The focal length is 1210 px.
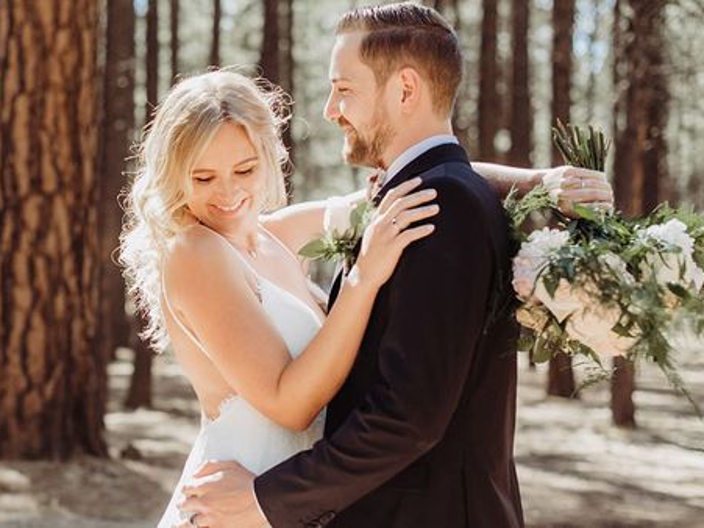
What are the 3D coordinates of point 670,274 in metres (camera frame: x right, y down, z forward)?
(0.69, 0.02, 2.65)

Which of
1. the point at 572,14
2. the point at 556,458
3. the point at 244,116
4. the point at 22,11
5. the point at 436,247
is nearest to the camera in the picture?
the point at 436,247

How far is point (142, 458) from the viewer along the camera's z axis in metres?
11.7

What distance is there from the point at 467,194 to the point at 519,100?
1723 cm

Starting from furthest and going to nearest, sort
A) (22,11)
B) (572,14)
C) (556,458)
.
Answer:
(572,14) → (556,458) → (22,11)

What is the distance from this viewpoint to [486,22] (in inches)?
776

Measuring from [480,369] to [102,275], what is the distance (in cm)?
1149

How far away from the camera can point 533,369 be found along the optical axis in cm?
2499

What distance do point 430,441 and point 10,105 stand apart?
839cm

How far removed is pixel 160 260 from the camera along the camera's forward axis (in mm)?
3152

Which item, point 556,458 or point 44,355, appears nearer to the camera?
point 44,355

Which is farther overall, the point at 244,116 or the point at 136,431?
the point at 136,431

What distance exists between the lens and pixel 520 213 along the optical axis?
2.78m

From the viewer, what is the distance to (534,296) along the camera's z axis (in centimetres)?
257

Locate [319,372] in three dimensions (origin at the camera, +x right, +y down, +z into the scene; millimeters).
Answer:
(-73, 242, 2712)

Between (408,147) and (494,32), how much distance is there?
58.2 ft

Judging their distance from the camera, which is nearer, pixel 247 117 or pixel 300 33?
pixel 247 117

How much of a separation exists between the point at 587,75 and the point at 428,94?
118 ft

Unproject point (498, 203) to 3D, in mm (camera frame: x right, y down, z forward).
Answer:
(327, -134, 2715)

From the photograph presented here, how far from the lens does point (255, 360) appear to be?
112 inches

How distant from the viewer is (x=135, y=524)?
9.22 meters

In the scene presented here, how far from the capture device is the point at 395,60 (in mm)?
2768

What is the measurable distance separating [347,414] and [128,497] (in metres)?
7.60
